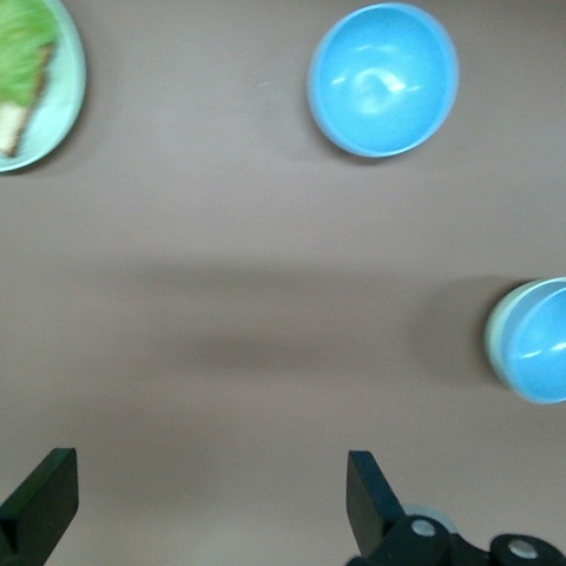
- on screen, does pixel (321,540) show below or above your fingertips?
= below
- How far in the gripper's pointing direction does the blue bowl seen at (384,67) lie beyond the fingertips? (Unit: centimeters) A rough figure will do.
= 32
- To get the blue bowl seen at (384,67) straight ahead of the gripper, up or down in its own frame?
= up
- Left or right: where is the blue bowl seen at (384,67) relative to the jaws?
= right
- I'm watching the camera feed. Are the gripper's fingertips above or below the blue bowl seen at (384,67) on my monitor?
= below
